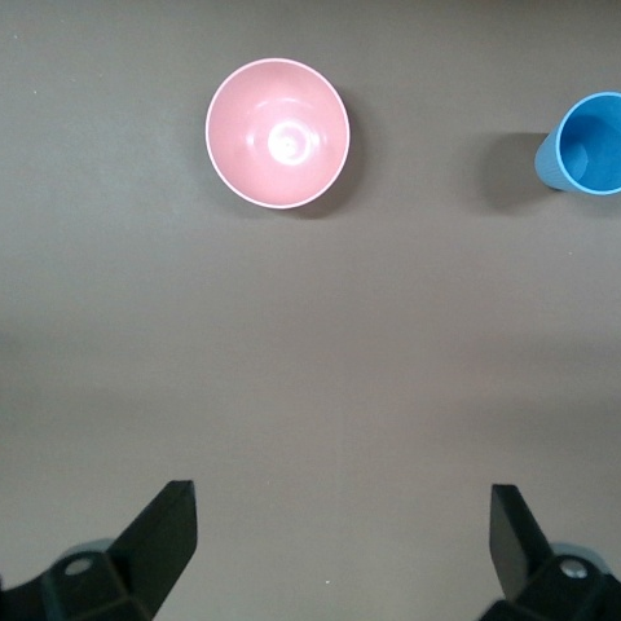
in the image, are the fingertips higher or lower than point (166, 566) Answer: higher
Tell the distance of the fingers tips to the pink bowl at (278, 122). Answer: about 44.1 cm
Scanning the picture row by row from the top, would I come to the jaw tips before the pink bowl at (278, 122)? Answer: no
